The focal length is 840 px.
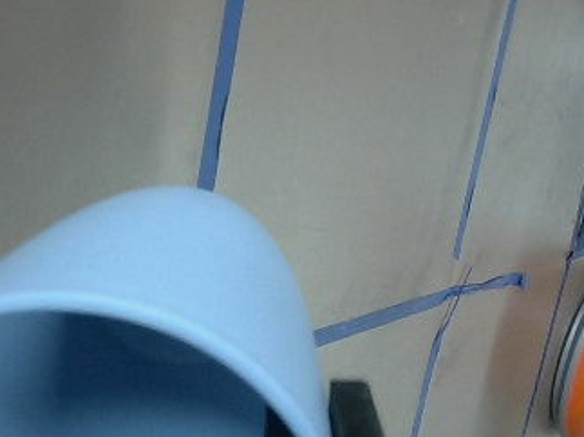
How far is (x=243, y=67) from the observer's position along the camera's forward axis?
319mm

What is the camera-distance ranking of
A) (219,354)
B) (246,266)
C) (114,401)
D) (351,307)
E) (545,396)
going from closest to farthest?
(219,354)
(246,266)
(114,401)
(351,307)
(545,396)

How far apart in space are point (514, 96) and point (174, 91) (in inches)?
9.83

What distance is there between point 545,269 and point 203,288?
19.83 inches

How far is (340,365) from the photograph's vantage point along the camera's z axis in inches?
15.72

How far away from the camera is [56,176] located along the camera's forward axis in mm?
273

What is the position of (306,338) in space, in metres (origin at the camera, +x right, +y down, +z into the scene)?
(0.003, 0.024, 0.167)

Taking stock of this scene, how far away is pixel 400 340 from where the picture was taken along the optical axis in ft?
1.460

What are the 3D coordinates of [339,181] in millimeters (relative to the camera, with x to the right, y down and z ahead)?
(20, -16, 361)

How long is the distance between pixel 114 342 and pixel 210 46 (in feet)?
0.425

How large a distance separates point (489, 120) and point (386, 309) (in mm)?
121

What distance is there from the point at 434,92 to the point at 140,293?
0.975ft

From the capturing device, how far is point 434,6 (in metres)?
0.389

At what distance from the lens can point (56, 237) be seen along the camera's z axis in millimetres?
152

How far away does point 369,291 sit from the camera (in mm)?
398

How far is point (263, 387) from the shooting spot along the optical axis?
129mm

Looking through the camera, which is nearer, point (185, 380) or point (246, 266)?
point (246, 266)

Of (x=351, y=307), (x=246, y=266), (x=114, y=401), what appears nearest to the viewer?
(x=246, y=266)

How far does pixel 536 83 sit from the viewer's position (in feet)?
1.674

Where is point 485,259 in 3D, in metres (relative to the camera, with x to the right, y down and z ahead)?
(0.116, 0.025, 0.511)

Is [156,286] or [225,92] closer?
[156,286]

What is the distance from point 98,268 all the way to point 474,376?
1.480ft
